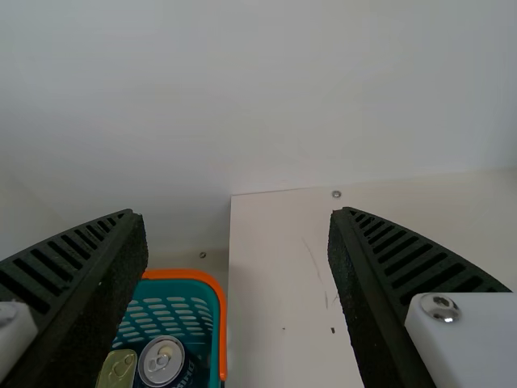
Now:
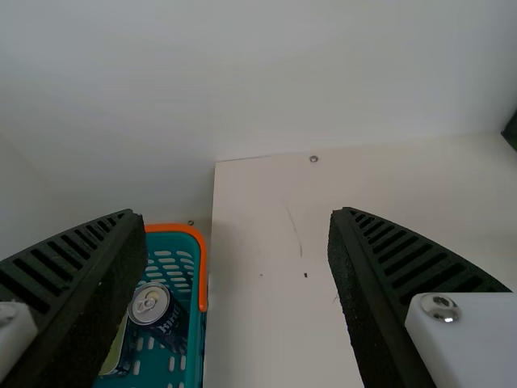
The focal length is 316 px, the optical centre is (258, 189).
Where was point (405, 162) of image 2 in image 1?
[436, 199]
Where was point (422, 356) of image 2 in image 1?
on the gripper
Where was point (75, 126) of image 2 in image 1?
[84, 160]
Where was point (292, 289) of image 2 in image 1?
[318, 346]
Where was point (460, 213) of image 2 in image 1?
[501, 260]
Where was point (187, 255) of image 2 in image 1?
[202, 301]
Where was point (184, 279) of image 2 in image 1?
[198, 323]
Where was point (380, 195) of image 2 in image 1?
hidden
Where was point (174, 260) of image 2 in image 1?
[187, 306]
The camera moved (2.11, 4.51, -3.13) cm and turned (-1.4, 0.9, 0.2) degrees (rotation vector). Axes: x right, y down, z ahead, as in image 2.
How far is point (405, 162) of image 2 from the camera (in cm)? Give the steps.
Match in image 1: (436, 199)
Lens distortion: small
Without the rotation = (436, 199) rotated by (1.4, -0.9, -0.2) degrees = (429, 191)
Shift in y = 191 - 162 = 29 px
Pixels from centre = 191 - 189 = 2 px
Depth = (focal length · move down - pixels from centre · move ahead) / shift = (316 · 4.51 - 2 · (-3.13)) / 29 = (1425.16 - (-6.26)) / 29 = 1431.42 / 29 = 49.4 cm
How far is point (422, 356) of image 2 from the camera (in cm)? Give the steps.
Match in image 1: it moves with the camera, so can't triangulate
Depth by eye ≈ 6.2 cm
